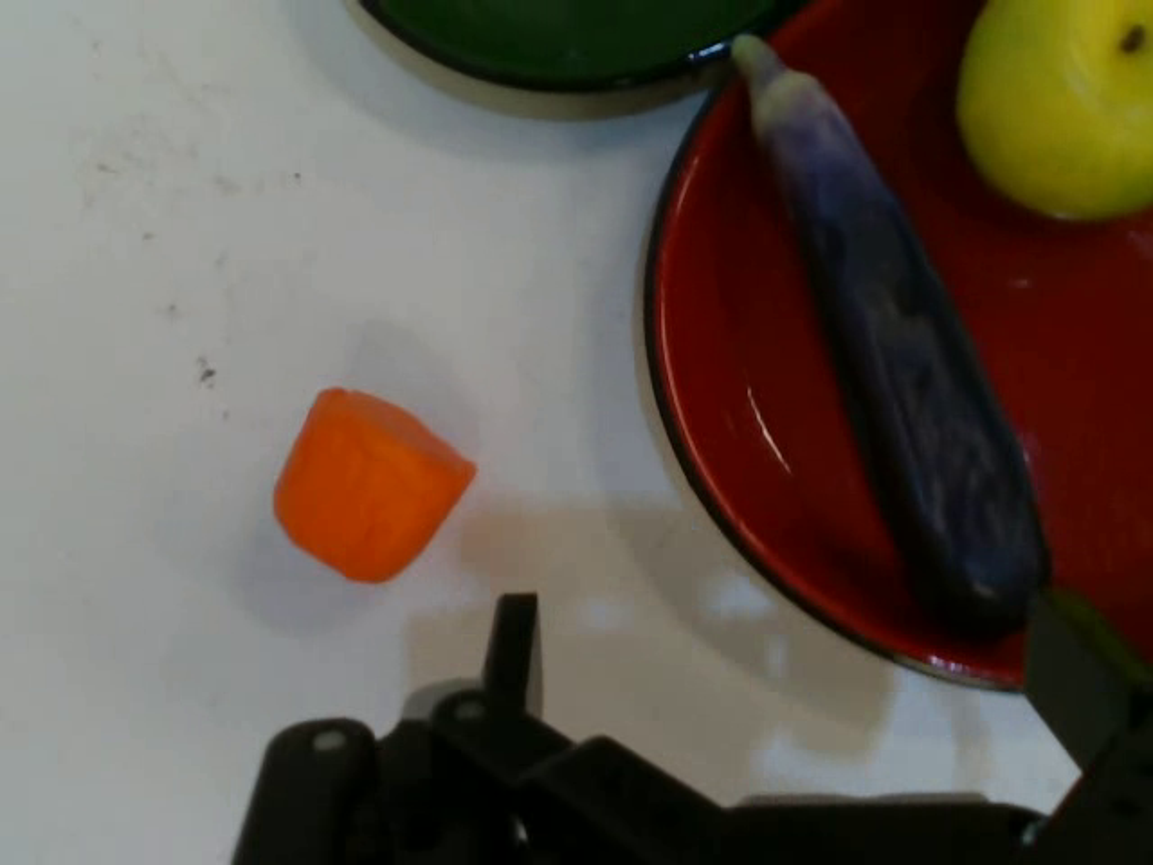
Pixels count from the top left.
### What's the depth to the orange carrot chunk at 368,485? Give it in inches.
13.8

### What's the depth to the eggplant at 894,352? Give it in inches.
13.4

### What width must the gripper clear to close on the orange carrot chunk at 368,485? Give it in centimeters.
5.5

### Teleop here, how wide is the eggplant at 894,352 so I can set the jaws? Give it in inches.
1.5

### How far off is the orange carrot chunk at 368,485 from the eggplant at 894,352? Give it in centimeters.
17.1

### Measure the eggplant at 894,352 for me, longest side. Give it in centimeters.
18.4

